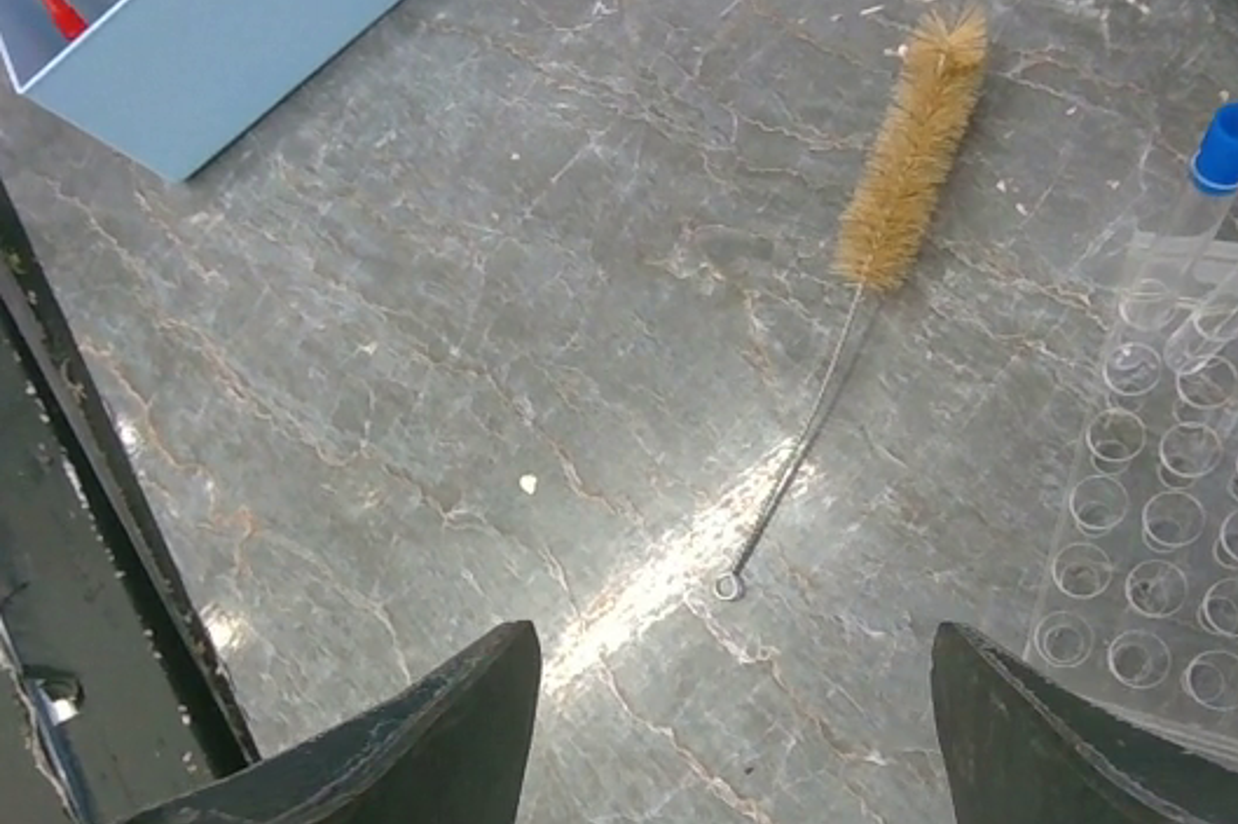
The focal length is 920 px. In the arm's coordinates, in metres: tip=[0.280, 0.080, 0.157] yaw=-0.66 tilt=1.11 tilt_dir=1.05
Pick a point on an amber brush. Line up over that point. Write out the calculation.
Amber brush: pixel (906, 150)
Where the gripper would land: (865, 692)
Error right in the picture ~ 0.024 m
Error up in the picture ~ 0.170 m
Picture right, in the arm's axes = (cos(yaw), sin(yaw)) = (cos(-0.66), sin(-0.66)) = (0.790, -0.613)
Picture up, in the arm's axes = (-sin(yaw), cos(yaw)) = (0.613, 0.790)
Move = error right * picture right + error up * picture up = 0.024 * (0.790, -0.613) + 0.170 * (0.613, 0.790) = (0.123, 0.120) m
New position = tip + move = (0.280, 0.080) + (0.123, 0.120) = (0.403, 0.200) m
Length of the move = sqrt(0.123**2 + 0.120**2) = 0.172 m
Lined up already (within 0.02 m)? 0.172 >= 0.02, so no
